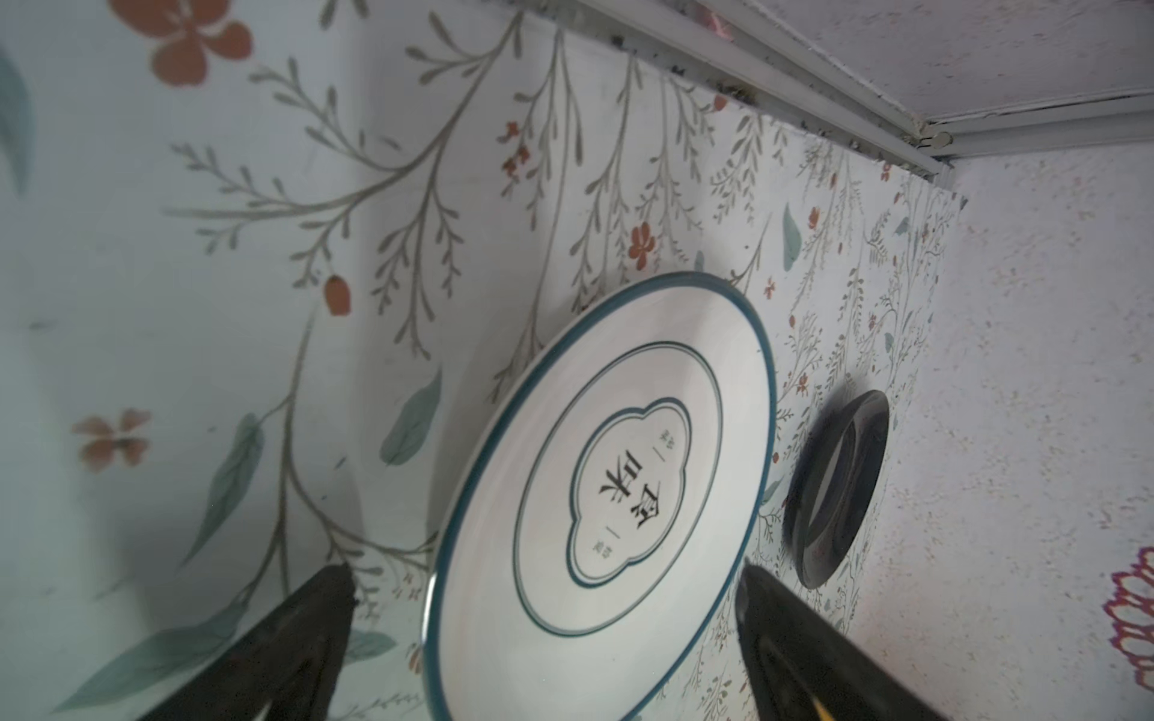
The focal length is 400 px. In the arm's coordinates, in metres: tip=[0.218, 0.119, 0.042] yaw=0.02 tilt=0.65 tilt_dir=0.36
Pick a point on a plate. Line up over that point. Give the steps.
Plate: at (603, 512)
Spot straight below the gripper: (473, 514)
Error right in the picture ≈ 0.059 m
Error up in the picture ≈ -0.024 m
Picture right, in the arm's axes = (cos(yaw), sin(yaw)) = (cos(0.02), sin(0.02)) = (1.000, 0.020)
Picture up, in the arm's axes = (-sin(yaw), cos(yaw)) = (-0.020, 1.000)
Move = error right · picture right + error up · picture up = 0.059 · (1.000, 0.020) + (-0.024) · (-0.020, 1.000) = (0.059, -0.023) m
Goal = tip + move = (0.218, 0.119) + (0.059, -0.023) = (0.277, 0.096) m
Distance to move = √(0.059² + (-0.023)²) = 0.063 m
Lined up before moving (within 0.02 m)? 0.063 ≥ 0.02, so no
